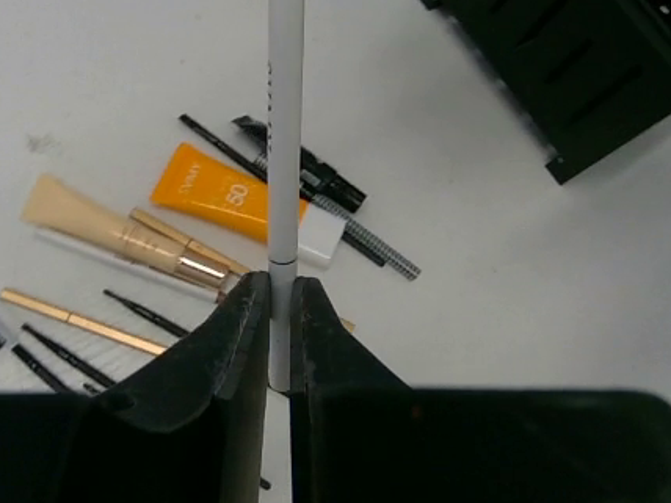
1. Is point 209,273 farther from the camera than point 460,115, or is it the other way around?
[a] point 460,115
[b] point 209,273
[a]
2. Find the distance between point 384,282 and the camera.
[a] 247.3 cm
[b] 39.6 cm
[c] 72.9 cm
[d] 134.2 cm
[b]
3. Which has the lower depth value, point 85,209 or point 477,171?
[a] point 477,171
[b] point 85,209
[b]
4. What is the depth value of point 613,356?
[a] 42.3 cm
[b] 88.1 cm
[a]
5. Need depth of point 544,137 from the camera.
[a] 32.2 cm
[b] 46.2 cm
[b]
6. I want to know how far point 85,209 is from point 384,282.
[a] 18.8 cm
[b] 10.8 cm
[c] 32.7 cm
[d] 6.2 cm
[a]
